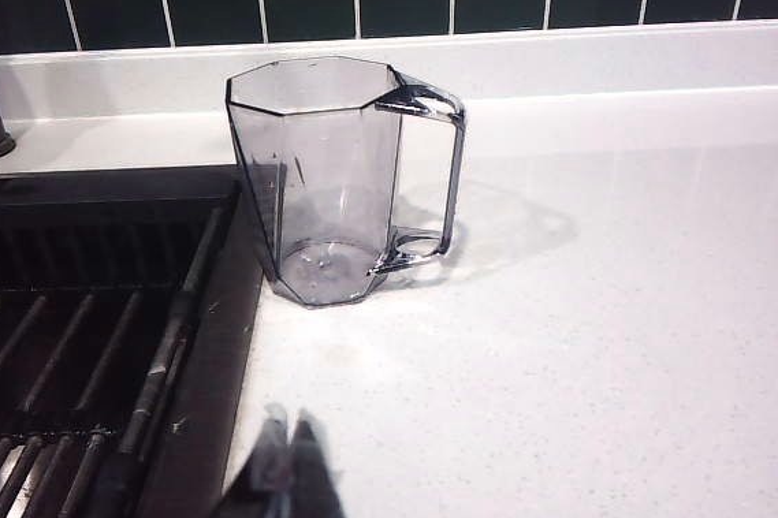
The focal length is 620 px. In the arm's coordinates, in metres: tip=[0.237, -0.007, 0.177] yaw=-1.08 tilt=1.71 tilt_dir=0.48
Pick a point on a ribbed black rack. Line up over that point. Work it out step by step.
Ribbed black rack: pixel (28, 372)
Spot straight below the gripper: below the picture
Offset right in the picture ~ -0.188 m
Offset up in the picture ~ 0.211 m
Picture right, in the arm's axes = (cos(yaw), sin(yaw)) = (cos(-1.08), sin(-1.08)) = (0.471, -0.882)
Picture up, in the arm's axes = (-sin(yaw), cos(yaw)) = (0.882, 0.471)
Move = offset right * picture right + offset up * picture up = -0.188 * (0.471, -0.882) + 0.211 * (0.882, 0.471) = (0.098, 0.265) m
Target = tip + move = (0.237, -0.007) + (0.098, 0.265) = (0.335, 0.258) m
Distance to move = sqrt(0.098**2 + 0.265**2) = 0.283 m
Lined up to begin with (within 0.02 m)? 0.283 >= 0.02, so no
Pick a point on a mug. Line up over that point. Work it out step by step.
Mug: pixel (334, 179)
Spot straight below the gripper: below the picture
Offset right in the picture ~ -0.002 m
Offset up in the picture ~ 0.171 m
Picture right, in the arm's axes = (cos(yaw), sin(yaw)) = (cos(-1.08), sin(-1.08)) = (0.471, -0.882)
Picture up, in the arm's axes = (-sin(yaw), cos(yaw)) = (0.882, 0.471)
Move = offset right * picture right + offset up * picture up = -0.002 * (0.471, -0.882) + 0.171 * (0.882, 0.471) = (0.150, 0.082) m
Target = tip + move = (0.237, -0.007) + (0.150, 0.082) = (0.387, 0.075) m
Distance to move = sqrt(0.150**2 + 0.082**2) = 0.171 m
Lined up to begin with (within 0.02 m)? 0.171 >= 0.02, so no
